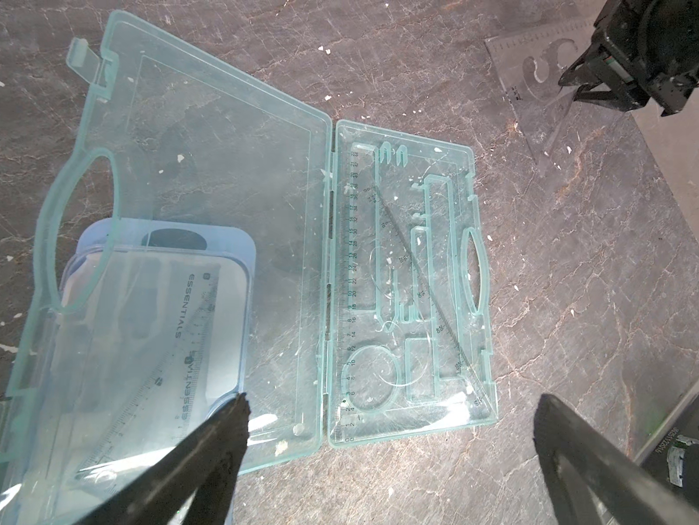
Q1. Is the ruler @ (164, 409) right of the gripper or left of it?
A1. Left

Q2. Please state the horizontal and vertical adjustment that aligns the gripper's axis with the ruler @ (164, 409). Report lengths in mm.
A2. 135 mm to the left; 68 mm down

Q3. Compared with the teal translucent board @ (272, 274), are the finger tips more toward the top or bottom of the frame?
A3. Bottom

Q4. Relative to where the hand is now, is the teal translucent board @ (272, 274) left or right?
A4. Left

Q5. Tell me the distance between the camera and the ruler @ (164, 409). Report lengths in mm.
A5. 173 mm

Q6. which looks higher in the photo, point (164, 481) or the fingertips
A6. The fingertips

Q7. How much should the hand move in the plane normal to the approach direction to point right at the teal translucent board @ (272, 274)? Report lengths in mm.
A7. 94 mm to the left; 31 mm down

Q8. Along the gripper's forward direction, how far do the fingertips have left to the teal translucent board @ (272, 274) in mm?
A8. 136 mm

